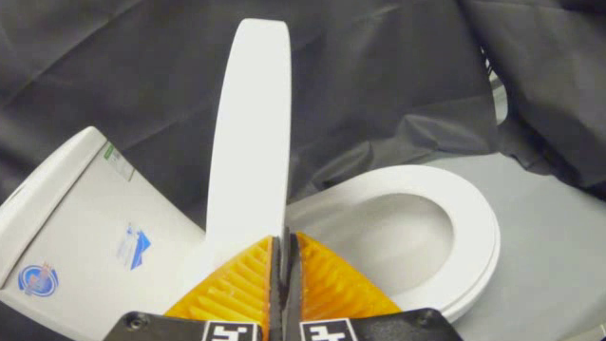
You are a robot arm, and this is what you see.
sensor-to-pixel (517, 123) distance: 97 centimeters
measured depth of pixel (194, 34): 76 centimeters
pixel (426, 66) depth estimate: 97 centimeters
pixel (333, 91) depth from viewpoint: 103 centimeters
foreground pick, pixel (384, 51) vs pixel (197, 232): pixel (197, 232)
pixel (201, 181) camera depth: 112 centimeters
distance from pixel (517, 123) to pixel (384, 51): 63 centimeters
